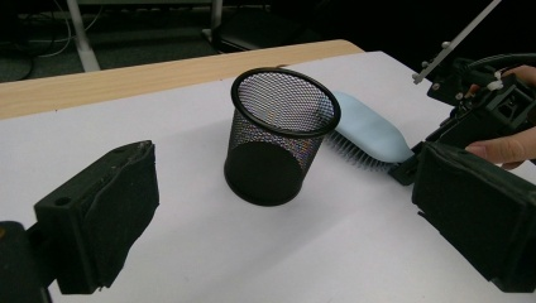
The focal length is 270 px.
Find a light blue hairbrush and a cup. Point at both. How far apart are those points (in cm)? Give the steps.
Light blue hairbrush: pixel (367, 140), depth: about 30.2 cm
Cup: pixel (287, 110), depth: about 27.5 cm
Offset across the image: about 9.5 cm
Depth offset = 30.2 - 27.5 = 2.7 cm
Distance = sqrt(offset across the image^2 + depth offset^2) = sqrt(9.5^2 + 2.7^2) = 9.9 cm
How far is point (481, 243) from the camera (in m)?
0.07
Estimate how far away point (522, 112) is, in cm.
21.3
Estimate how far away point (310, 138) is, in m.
0.20
